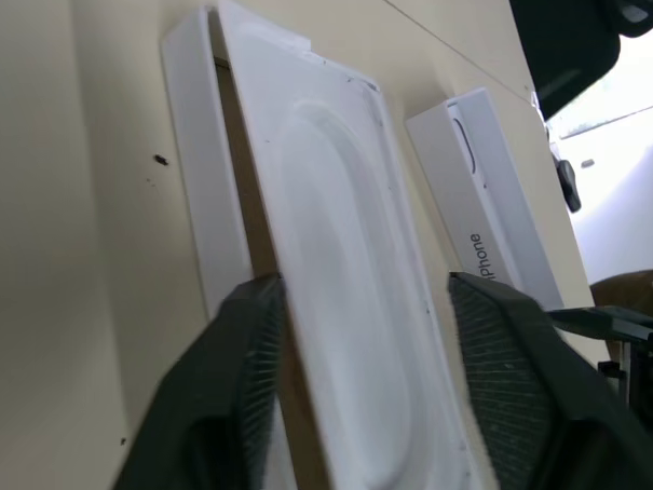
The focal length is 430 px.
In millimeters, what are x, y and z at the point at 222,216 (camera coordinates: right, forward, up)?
(-27, 113, 8)

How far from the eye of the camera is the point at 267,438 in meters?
0.080

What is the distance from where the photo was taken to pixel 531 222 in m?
0.325

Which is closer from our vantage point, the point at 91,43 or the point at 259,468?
the point at 259,468

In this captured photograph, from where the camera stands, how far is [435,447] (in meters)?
0.148

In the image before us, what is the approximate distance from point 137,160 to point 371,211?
0.088m

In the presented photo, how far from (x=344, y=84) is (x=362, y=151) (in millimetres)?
30

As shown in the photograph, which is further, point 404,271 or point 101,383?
point 404,271

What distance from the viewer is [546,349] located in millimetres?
66

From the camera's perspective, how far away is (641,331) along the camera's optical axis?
21.5cm

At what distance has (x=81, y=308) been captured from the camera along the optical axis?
0.097 metres

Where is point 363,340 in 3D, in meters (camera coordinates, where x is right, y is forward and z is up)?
(0.013, 0.150, -0.034)

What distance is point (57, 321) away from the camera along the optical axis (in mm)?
93

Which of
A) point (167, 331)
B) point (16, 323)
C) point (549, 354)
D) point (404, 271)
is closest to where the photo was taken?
point (549, 354)

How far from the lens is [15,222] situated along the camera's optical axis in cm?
9.1

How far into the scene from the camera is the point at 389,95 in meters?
0.258

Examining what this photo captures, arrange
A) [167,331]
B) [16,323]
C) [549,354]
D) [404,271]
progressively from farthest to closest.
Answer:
1. [404,271]
2. [167,331]
3. [16,323]
4. [549,354]

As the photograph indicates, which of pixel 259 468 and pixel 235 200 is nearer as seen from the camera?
pixel 259 468

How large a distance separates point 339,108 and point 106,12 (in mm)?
86

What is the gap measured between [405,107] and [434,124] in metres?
0.026

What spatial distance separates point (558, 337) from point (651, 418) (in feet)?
0.649

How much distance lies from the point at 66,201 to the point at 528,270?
326mm

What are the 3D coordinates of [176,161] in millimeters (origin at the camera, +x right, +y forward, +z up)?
(-44, 125, 25)
